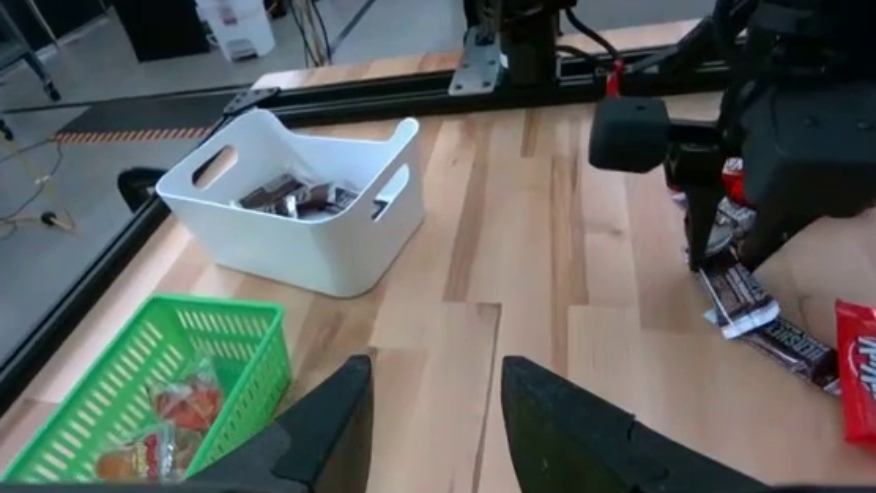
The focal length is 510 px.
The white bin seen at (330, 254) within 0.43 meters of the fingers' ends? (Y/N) Y
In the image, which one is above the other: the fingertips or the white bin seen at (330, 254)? the white bin seen at (330, 254)
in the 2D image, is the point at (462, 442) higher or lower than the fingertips lower
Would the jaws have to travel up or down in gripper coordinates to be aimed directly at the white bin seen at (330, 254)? down
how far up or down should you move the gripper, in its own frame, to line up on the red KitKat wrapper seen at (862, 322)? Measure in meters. down 0.052 meters
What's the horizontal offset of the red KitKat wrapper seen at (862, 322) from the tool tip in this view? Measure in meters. right 0.237 meters
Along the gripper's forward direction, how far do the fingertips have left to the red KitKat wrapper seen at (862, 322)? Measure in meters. 0.148 meters
